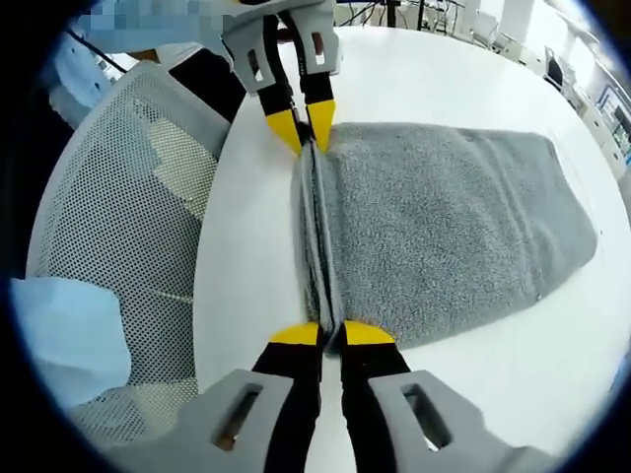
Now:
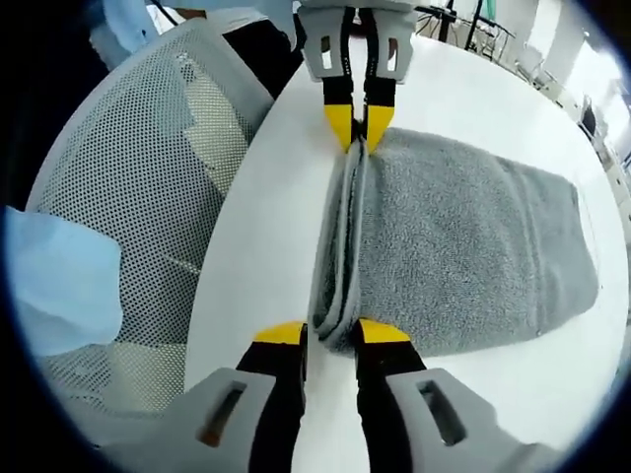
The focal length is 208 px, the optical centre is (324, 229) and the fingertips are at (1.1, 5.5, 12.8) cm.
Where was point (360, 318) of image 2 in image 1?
[345, 320]
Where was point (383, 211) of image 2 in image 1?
[345, 210]
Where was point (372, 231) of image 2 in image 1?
[339, 232]
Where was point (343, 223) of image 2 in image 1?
[312, 229]
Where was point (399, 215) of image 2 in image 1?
[361, 211]
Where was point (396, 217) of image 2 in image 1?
[359, 214]
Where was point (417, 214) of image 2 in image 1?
[380, 206]
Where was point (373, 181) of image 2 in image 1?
[333, 183]
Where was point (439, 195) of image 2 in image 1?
[400, 183]
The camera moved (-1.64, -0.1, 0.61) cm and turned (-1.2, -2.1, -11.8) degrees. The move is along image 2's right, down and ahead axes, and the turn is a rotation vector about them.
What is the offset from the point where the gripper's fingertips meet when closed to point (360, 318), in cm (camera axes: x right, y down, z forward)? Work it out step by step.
In image 1: (345, 320)
Lens distortion: too large to triangulate
Depth by eye: about 11.2 cm
Right of the camera: about 2.1 cm
Down from the camera: about 5.2 cm
Offset = (right, down, depth) - fingertips = (2.1, 5.2, 11.2) - (1.1, 5.5, 12.8) = (1.0, -0.3, -1.6) cm
Would closing now pinch that exact spot? yes
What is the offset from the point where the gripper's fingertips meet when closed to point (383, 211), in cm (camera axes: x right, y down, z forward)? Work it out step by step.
In image 1: (345, 210)
Lens distortion: small
With the camera's turn undone = (345, 210) rotated by (1.2, 2.1, 11.8) degrees = (357, 211)
Shift in x = 357 - 383 = -26 px
Pixels from centre = 357 - 324 = 33 px
Depth = (focal length * move right - pixels from centre * move ahead) / shift = (208 * (-1.64) - 33 * 0.61) / (-26) = (-341.12 - 20.13) / (-26) = -361.25 / (-26) = 13.9 cm
Right of the camera = (x - centre x) * depth / focal length = (383 - 324) * 13.9 / 208 = 3.9 cm
Down from the camera = (y - centre y) * depth / focal length = (211 - 229) * 13.9 / 208 = -1.2 cm
Offset = (right, down, depth) - fingertips = (3.9, -1.2, 13.9) - (1.1, 5.5, 12.8) = (2.8, -6.7, 1.1) cm
Would closing now pinch that exact spot? no
